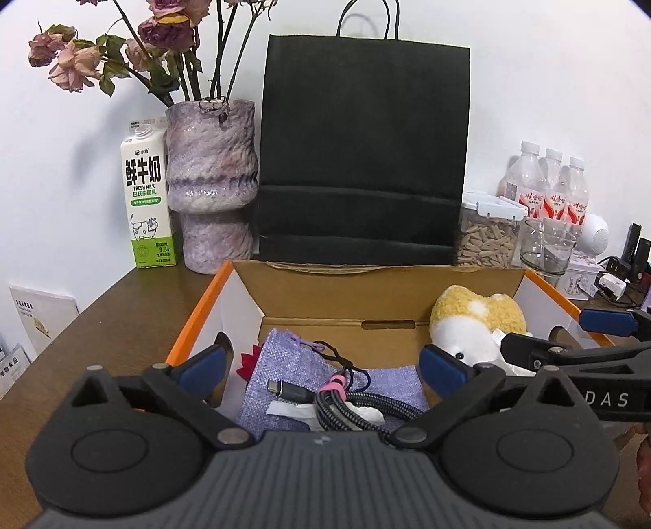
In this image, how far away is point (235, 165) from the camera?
1.183 feet

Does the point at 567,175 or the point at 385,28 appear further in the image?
the point at 567,175

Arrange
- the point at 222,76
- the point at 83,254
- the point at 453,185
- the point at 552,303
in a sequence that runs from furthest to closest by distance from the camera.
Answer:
1. the point at 83,254
2. the point at 222,76
3. the point at 453,185
4. the point at 552,303

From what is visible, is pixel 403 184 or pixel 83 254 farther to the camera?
pixel 83 254

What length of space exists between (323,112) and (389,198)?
13.4 centimetres

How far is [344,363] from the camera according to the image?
0.746 feet

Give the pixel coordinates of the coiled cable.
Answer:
(337,406)

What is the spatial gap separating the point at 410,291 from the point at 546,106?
0.45m

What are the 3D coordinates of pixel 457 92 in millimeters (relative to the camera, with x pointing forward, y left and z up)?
(292, -161, 216)

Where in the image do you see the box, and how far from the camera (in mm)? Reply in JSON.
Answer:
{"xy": [195, 322], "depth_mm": 191}

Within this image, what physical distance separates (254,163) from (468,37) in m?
0.41

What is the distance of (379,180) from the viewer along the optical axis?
356 millimetres

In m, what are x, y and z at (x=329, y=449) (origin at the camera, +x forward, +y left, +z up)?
(0.055, -0.001, -0.036)

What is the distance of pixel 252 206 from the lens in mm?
417

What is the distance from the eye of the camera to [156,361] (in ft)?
0.82

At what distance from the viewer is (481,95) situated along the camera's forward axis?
0.39 m

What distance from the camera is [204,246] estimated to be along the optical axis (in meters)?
0.40

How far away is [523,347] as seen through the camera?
0.471 feet

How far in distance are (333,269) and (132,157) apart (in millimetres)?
342
